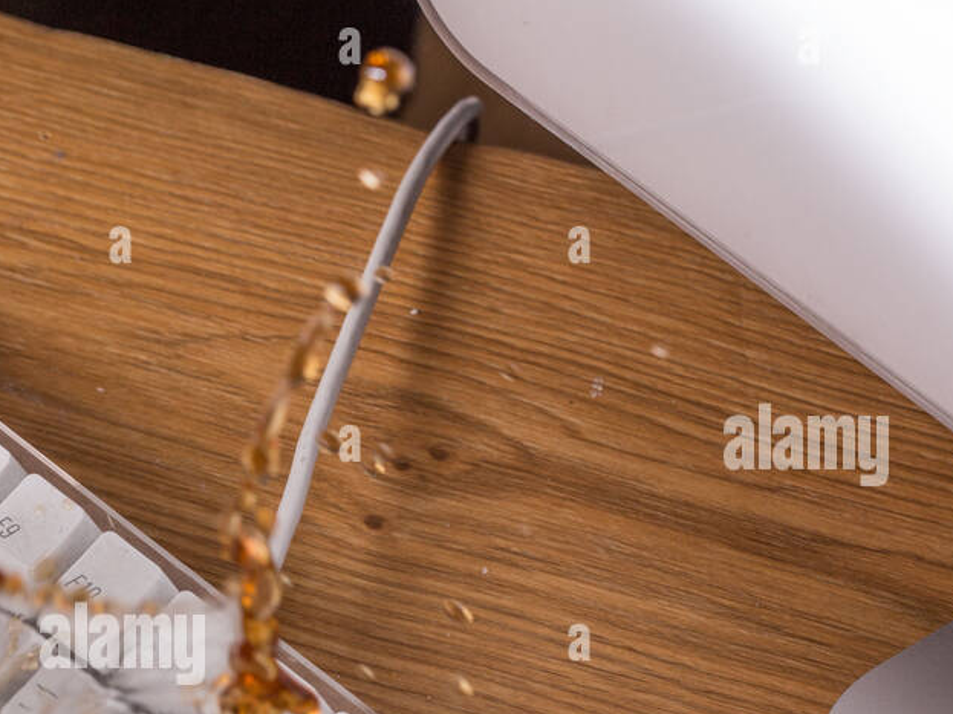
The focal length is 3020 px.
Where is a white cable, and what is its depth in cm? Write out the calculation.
Position in the image: (361, 320)
Endpoints: (274, 561), (468, 97)
Apparent size = √((468 - 274)² + (561 - 97)²) = 503 px
True size ≈ 10.5 cm
Distance = focal length · true size / apparent size = 3020 · 10.5 / 503 = 63.0 cm
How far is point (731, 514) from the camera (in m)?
0.634
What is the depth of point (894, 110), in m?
0.539
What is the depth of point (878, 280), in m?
0.562
